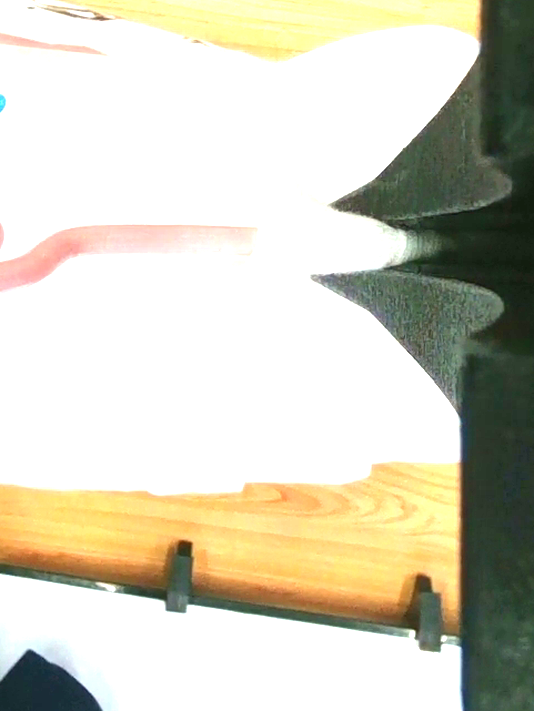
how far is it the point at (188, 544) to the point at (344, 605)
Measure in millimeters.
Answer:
104 mm.
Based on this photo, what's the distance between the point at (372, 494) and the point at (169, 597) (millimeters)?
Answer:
132 mm.
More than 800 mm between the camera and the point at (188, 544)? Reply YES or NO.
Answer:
NO.
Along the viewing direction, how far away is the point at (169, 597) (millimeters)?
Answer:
441 mm.
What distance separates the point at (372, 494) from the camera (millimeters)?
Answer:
443 mm.
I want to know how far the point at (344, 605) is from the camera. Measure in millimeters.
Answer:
474 mm.
